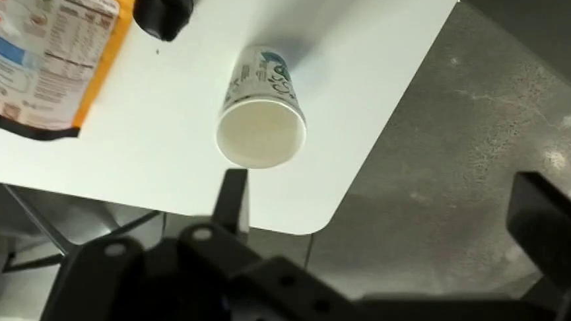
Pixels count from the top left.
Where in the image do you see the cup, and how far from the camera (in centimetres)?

x=262, y=129, 46.3 centimetres

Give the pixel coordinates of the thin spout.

I don't see the thin spout anywhere in the frame.

